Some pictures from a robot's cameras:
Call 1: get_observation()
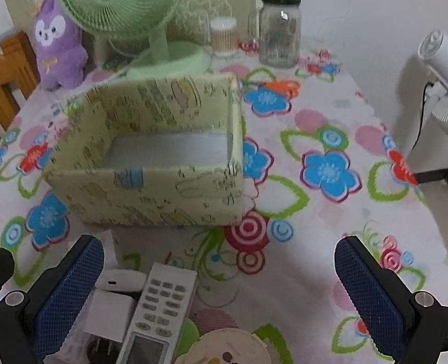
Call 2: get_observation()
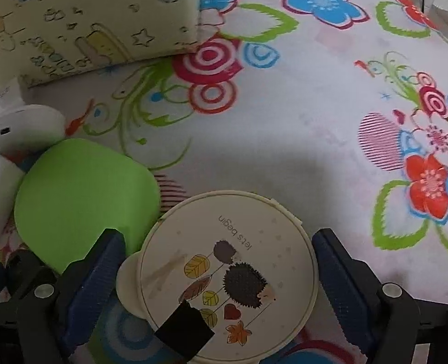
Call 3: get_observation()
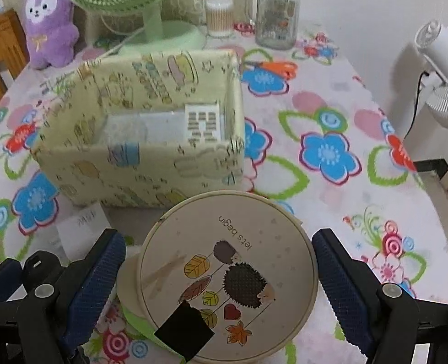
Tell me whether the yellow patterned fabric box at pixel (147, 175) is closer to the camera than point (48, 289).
No

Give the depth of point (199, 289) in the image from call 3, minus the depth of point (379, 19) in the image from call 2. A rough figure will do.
-91 millimeters

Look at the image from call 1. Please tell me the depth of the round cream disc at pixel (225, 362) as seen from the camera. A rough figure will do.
208 millimeters

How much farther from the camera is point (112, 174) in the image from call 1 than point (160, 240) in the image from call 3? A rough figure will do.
121 millimeters

